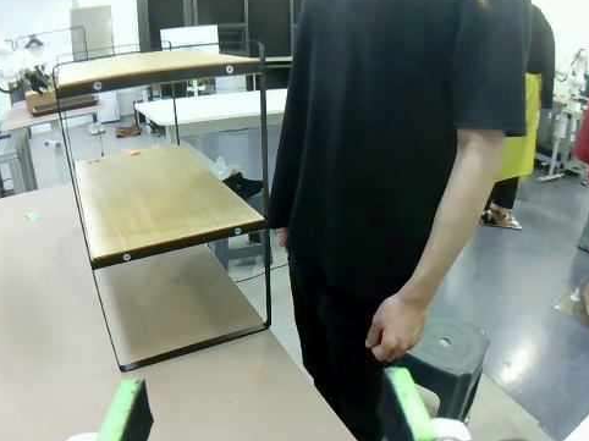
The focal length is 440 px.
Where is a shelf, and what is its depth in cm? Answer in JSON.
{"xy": [164, 204], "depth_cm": 56.1}
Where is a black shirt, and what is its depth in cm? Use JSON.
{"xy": [395, 114], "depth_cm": 53.3}
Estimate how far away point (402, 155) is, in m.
0.552
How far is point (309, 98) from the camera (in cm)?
66.7
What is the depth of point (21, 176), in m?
2.233
